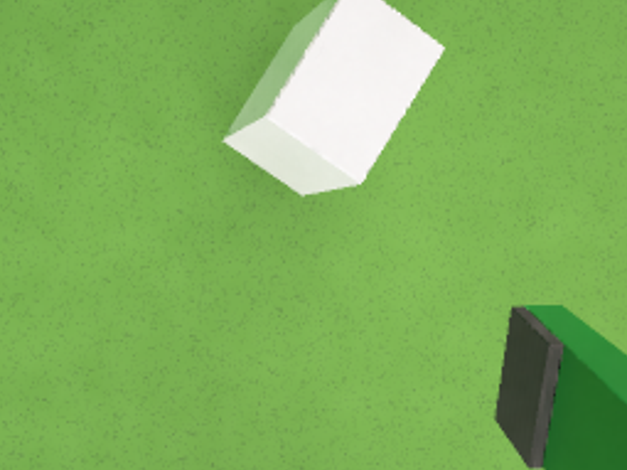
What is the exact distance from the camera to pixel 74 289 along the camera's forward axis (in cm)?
25.7

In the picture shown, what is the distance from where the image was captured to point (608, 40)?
12.78 inches

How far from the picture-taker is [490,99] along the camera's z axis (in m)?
0.308

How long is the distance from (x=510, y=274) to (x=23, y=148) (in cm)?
17.9

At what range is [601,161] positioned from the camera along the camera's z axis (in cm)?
32.3

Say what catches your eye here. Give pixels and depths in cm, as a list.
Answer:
- block (335,92): 23.2 cm

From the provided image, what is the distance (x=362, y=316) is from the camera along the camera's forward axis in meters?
0.291

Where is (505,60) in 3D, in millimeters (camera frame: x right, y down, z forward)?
(67, -62, 310)

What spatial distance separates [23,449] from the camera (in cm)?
25.1

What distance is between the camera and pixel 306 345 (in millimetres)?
284

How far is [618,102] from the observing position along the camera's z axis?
32.6cm

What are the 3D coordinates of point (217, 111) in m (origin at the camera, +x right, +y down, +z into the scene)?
(-0.033, -0.041, 0.274)
